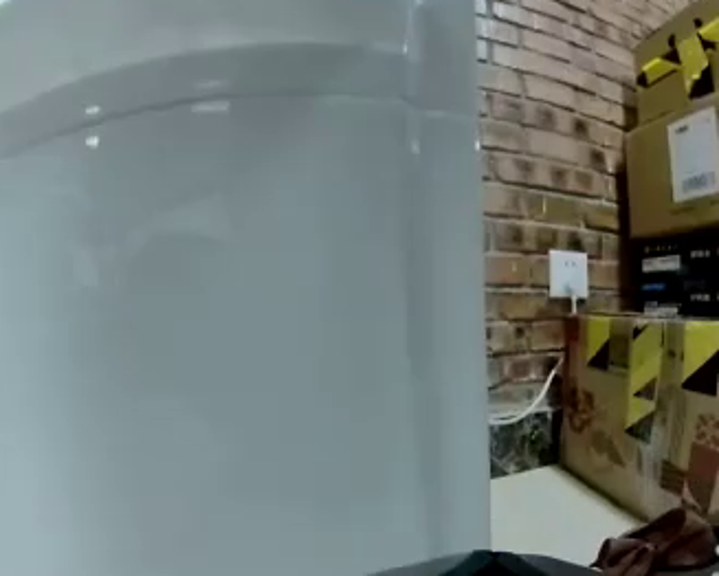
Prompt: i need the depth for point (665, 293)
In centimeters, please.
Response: Approx. 44.7 centimeters

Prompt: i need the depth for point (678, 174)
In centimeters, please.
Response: Approx. 40.2 centimeters

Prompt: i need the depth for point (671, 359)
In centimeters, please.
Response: Approx. 26.5 centimeters

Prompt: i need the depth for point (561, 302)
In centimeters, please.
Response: Approx. 53.5 centimeters

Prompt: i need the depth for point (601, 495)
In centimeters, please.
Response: Approx. 35.5 centimeters

